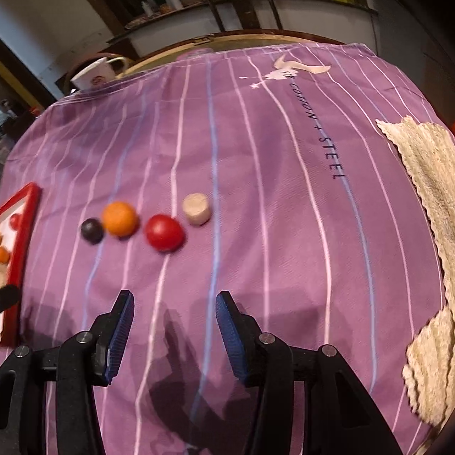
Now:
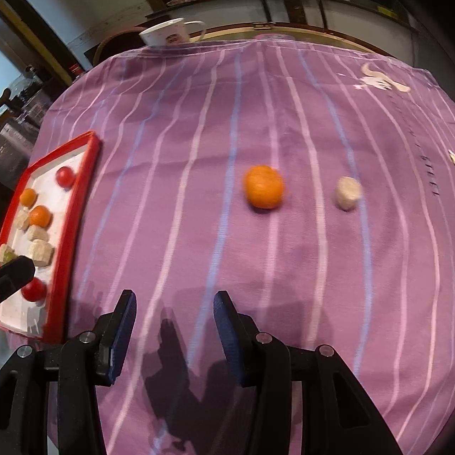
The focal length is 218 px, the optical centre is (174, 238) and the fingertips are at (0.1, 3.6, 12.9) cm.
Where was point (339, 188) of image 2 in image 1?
[183, 207]
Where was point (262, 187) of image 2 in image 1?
[111, 220]
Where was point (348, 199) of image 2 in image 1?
[191, 216]
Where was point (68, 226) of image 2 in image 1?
[15, 262]
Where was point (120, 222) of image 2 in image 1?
[45, 256]
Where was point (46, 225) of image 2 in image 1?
[6, 261]
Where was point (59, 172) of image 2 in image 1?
[11, 218]
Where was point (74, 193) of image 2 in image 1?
[19, 236]
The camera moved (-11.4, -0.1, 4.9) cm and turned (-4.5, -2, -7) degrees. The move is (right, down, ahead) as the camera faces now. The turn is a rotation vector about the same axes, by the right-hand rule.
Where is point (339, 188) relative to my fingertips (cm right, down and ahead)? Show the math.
Match in image 1: (183, 207)
Lens distortion: too large to triangulate
Estimated depth ≈ 13.5 cm
Right of the camera ≈ 13.4 cm
Down from the camera ≈ -4.0 cm
Offset = (right, down, depth) - fingertips = (13.4, -4.0, 13.5) - (0.1, 3.6, 12.9) = (13.3, -7.6, 0.6) cm
Is that point where the fingertips would close? no
